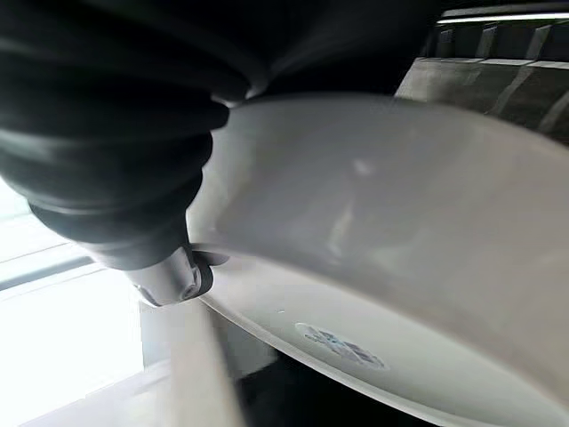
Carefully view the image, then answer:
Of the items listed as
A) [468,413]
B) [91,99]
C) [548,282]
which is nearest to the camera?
[91,99]

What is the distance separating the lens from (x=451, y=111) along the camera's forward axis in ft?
0.23

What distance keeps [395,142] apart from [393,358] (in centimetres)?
8.7

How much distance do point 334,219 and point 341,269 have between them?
14mm

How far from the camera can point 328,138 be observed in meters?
0.07

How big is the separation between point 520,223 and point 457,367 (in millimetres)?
48

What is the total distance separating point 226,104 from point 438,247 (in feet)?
0.21

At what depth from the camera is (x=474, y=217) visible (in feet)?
0.23

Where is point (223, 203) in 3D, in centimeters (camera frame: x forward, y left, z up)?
(9.3, 1.6, 0.8)

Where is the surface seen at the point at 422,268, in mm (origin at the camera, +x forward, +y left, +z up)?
(72, -39, -10)

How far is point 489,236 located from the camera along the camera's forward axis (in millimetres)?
68

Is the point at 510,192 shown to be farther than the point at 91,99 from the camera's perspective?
Yes

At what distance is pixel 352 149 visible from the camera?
73 millimetres

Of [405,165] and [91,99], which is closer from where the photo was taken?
[91,99]

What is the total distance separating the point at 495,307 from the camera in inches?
2.65

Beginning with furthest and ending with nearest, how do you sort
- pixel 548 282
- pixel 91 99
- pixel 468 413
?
pixel 468 413 > pixel 548 282 > pixel 91 99

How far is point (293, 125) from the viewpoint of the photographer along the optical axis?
3.19 inches

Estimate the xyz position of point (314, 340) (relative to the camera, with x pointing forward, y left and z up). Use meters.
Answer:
(0.165, -0.025, -0.066)

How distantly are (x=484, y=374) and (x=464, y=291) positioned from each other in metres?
0.03

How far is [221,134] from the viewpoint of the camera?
93 mm

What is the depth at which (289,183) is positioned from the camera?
0.08 m
